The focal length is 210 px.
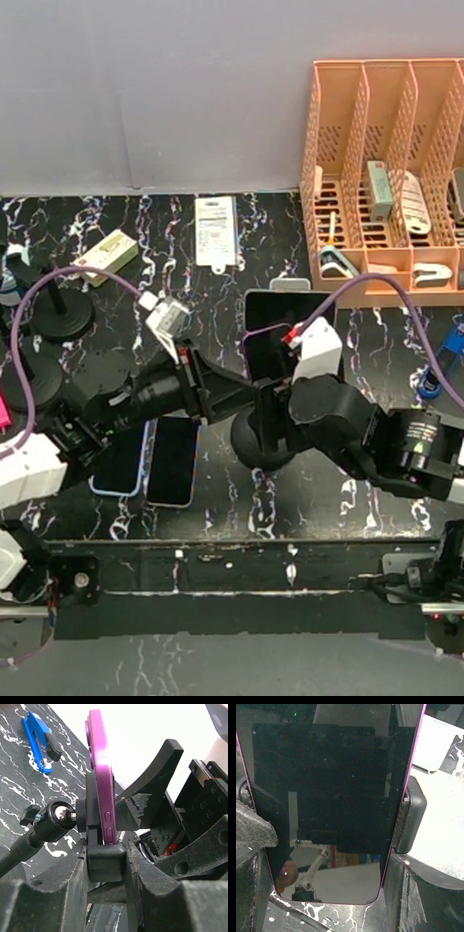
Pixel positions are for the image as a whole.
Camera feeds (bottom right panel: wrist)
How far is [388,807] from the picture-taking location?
3.82 inches

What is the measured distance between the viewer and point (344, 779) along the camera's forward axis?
0.09 meters

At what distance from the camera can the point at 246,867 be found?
91 millimetres

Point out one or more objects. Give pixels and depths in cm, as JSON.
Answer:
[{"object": "side clamp", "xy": [410, 818], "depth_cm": 9.9}, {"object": "phone", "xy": [323, 789], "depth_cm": 9.3}]

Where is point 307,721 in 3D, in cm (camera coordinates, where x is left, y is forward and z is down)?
(1.7, 7.8, -3.7)

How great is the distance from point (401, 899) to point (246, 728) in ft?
0.33

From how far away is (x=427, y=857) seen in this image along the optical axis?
0.30m

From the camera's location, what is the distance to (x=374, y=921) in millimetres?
300

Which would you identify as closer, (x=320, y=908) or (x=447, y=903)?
(x=447, y=903)

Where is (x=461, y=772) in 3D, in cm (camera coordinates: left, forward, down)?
(-16.7, 31.6, -6.9)

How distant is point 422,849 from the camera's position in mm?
307

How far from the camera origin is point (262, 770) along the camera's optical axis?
8.7cm

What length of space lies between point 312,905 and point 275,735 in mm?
286

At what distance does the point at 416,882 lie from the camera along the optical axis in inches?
3.18

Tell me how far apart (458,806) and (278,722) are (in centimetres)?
29.9

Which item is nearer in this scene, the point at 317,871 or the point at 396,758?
the point at 396,758

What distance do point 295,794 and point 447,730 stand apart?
12.12 inches

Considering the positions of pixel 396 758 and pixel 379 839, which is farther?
pixel 379 839
